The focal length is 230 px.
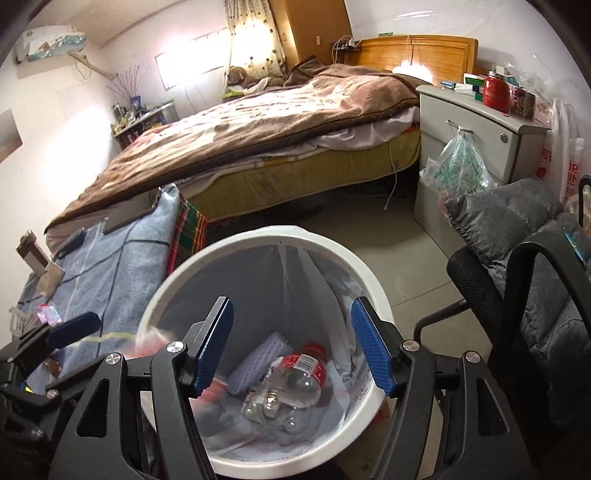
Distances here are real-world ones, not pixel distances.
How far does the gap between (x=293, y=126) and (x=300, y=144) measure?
7.3cm

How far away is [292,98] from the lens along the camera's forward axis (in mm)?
1194

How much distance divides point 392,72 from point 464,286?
1420mm

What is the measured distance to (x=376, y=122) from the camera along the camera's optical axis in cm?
65.5

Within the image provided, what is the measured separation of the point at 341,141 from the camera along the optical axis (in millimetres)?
660

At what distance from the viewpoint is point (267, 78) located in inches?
79.64

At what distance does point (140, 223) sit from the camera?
0.340 m

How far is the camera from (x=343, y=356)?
0.264 m

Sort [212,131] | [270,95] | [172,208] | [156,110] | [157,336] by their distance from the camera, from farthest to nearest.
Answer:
[156,110] → [270,95] → [212,131] → [172,208] → [157,336]

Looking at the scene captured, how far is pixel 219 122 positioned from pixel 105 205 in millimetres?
791

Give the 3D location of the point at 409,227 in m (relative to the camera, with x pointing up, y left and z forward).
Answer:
(0.074, -0.503, 0.867)

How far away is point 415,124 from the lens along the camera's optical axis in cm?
63.2

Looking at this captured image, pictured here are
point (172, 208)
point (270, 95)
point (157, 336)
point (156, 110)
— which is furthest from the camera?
point (156, 110)

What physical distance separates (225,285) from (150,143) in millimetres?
1486

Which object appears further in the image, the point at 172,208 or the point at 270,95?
the point at 270,95

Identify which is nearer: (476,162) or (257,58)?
(476,162)

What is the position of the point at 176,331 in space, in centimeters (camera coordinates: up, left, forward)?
(-9.8, 12.8, 22.3)

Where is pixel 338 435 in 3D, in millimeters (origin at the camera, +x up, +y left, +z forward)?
(-119, -31, 103)

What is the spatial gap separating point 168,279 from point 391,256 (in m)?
0.771

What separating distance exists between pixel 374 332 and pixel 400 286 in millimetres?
715

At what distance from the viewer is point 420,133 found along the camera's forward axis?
0.638 metres

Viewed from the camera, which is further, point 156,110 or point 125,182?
point 156,110

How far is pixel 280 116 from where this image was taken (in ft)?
2.794
